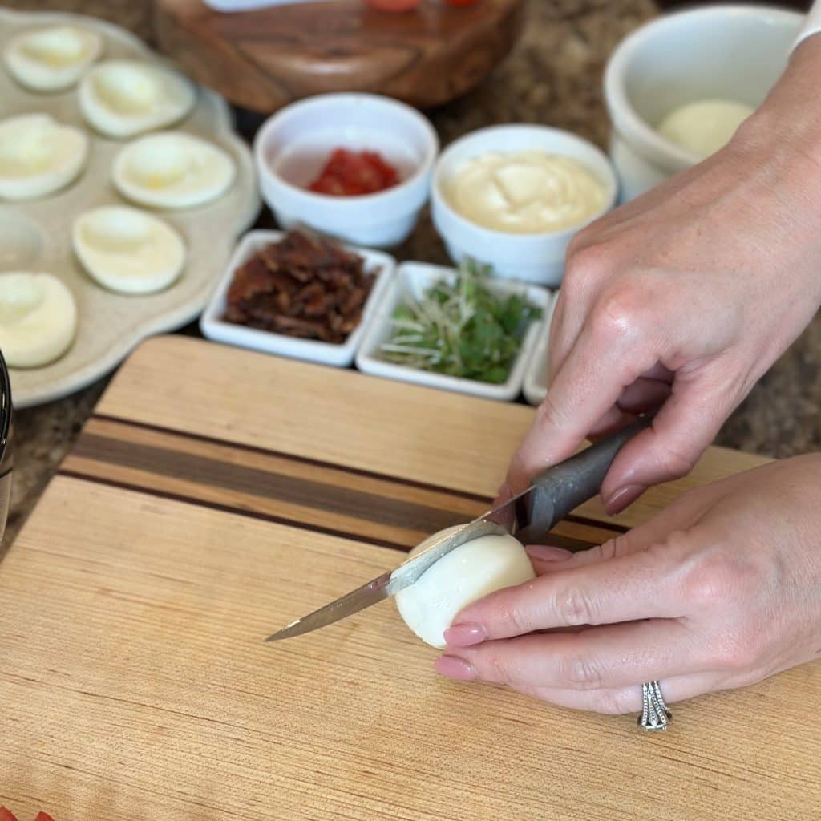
- To pick up the bowl of mayonnaise at pixel (519, 197), how wide is it across?
- Around 3.5 inches.
- Estimate the paring knife at pixel (499, 519)'s real width, not how big it looks in the image.
- Around 0.7 inches.
- For my lab report, what is the width of the square white dish at pixel (283, 341)?
- Around 3.1 inches.
- Which is nearest the camera out of the peeled boiled egg at pixel (459, 582) and the bowl of mayonnaise at pixel (519, 197)?
- The peeled boiled egg.
